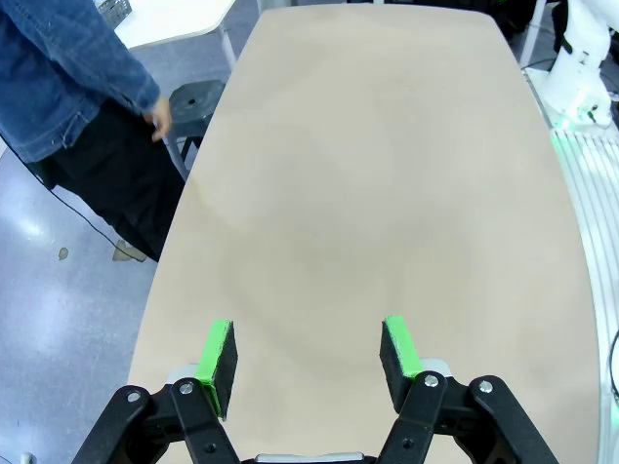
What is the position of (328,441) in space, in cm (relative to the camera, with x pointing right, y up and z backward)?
(2.0, -22.2, -33.1)

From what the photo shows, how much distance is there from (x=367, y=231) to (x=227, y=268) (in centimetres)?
18.6

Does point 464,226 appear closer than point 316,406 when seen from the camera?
No

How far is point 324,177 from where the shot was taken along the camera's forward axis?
1.642ft

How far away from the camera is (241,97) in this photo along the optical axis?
62.1 centimetres

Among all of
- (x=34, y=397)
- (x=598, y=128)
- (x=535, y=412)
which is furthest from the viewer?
(x=34, y=397)

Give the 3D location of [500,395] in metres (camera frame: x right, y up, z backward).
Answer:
(0.055, -0.046, -0.084)

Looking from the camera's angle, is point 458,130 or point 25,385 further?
point 25,385

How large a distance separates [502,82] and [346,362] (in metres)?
0.581

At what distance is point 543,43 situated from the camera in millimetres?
1915

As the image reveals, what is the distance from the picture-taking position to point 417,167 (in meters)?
0.490

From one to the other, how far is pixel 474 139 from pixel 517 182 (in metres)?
0.099

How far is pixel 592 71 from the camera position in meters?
0.556

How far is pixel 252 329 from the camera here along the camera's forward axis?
40.3 cm

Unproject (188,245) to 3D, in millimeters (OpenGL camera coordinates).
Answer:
(-167, -18, -474)

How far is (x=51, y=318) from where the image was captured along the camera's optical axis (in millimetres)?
1421

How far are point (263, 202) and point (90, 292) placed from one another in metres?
1.427

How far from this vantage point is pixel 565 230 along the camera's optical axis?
41.1 centimetres

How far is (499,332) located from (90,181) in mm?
801

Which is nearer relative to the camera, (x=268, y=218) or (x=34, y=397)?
(x=268, y=218)

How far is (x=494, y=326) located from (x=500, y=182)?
0.214 m

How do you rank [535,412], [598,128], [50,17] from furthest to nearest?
[598,128] > [50,17] > [535,412]

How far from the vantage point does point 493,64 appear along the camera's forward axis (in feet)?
1.977
